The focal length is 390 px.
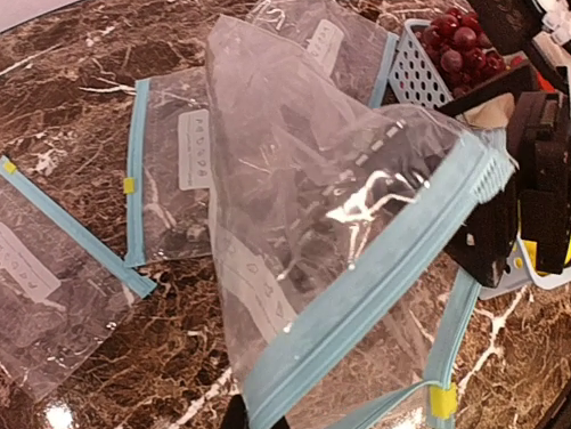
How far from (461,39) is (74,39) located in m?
0.418

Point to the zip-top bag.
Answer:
[325, 194]

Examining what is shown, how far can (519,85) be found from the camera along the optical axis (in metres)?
0.190

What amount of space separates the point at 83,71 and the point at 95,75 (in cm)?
1.7

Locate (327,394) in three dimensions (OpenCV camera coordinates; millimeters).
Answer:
(34, 136, 275)

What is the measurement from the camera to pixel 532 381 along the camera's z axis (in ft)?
1.005

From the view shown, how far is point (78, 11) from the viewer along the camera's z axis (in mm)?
407

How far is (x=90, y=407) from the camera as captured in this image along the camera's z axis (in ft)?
0.777

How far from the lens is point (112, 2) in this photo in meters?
0.423

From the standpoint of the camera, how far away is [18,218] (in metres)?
0.282

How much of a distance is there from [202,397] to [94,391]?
8.1 cm

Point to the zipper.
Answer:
[376,278]

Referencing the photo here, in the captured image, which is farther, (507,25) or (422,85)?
(422,85)

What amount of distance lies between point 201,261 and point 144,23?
0.308 m

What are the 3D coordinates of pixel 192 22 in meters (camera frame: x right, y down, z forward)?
(-0.109, -0.233, 0.425)

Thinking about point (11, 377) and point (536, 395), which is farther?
point (536, 395)

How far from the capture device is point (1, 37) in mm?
370

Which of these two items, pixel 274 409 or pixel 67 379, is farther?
pixel 67 379

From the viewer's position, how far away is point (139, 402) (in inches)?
9.74
